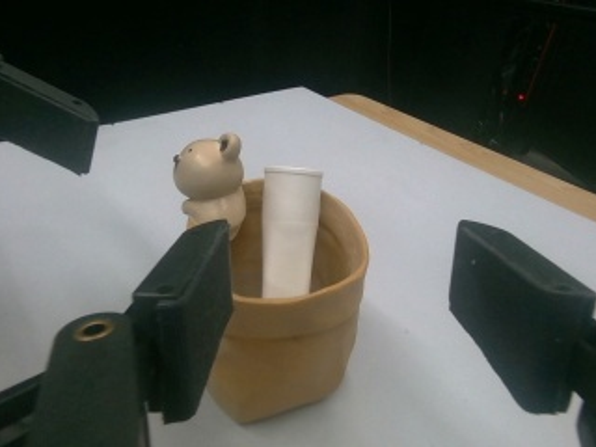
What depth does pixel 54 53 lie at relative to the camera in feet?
2.630

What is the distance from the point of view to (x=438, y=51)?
1339 mm

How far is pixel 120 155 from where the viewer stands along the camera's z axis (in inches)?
13.95

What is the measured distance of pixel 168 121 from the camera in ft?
1.380

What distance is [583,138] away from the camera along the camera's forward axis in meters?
1.657

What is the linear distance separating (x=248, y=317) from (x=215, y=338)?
0.140ft

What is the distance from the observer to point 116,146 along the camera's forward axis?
36.7 centimetres

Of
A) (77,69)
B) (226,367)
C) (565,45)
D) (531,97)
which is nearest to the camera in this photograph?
(226,367)

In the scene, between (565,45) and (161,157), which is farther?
(565,45)

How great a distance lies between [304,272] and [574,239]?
0.801ft

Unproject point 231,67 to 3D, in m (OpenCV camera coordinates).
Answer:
(-0.183, -0.431, 1.120)

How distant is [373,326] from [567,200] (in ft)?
0.918

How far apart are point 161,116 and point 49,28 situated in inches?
21.61

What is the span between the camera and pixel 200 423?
170mm

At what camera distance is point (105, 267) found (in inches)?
9.48

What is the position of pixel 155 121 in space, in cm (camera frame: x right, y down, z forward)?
(-14.7, -10.5, 41.8)

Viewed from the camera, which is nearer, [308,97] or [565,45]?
[308,97]
